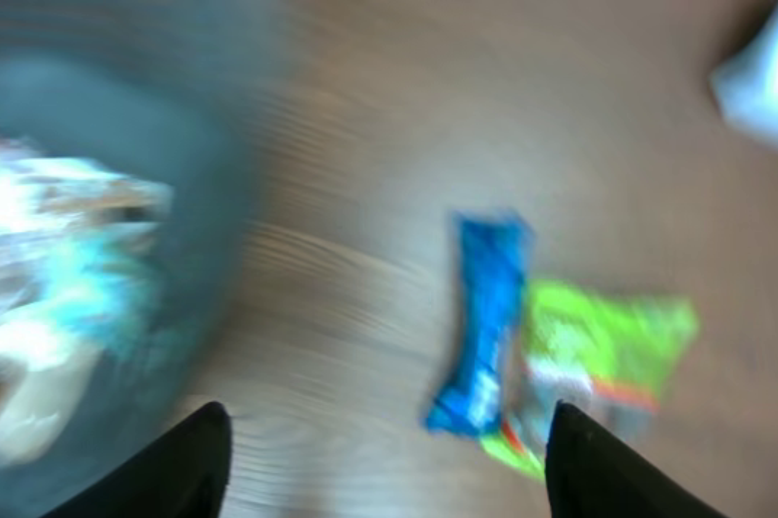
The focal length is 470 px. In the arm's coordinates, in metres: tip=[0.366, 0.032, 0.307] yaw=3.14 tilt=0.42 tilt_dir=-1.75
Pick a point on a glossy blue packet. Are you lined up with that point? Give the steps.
Glossy blue packet: pixel (495, 240)
Where the gripper would land: (355, 285)
Gap right in the picture ≈ 0.116 m
Gap up in the picture ≈ 0.040 m
Picture right, in the arm's axes = (cos(yaw), sin(yaw)) = (cos(3.14), sin(3.14)) = (-1.000, 0.002)
Picture up, in the arm's axes = (-sin(yaw), cos(yaw)) = (-0.002, -1.000)
Move = gap right × picture right + gap up × picture up = 0.116 × (-1.000, 0.002) + 0.040 × (-0.002, -1.000) = (-0.116, -0.040) m
Target = tip + move = (0.366, 0.032) + (-0.116, -0.040) = (0.250, -0.008) m
Distance to move = √((-0.116)² + (-0.040)²) = 0.123 m
Lined up (within 0.02 m)? 0.123 ≥ 0.02, so no
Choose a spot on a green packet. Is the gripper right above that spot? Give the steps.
Green packet: pixel (605, 343)
Where the gripper would land: (355, 285)
Gap right in the picture ≈ 0.208 m
Gap up in the picture ≈ -0.045 m
Picture right, in the arm's axes = (cos(yaw), sin(yaw)) = (cos(3.14), sin(3.14)) = (-1.000, 0.002)
Picture up, in the arm's axes = (-sin(yaw), cos(yaw)) = (-0.002, -1.000)
Move = gap right × picture right + gap up × picture up = 0.208 × (-1.000, 0.002) + (-0.045) × (-0.002, -1.000) = (-0.208, 0.045) m
Target = tip + move = (0.366, 0.032) + (-0.208, 0.045) = (0.158, 0.077) m
Distance to move = √((-0.208)² + 0.045²) = 0.213 m
Lined up (within 0.02 m)? 0.213 ≥ 0.02, so no
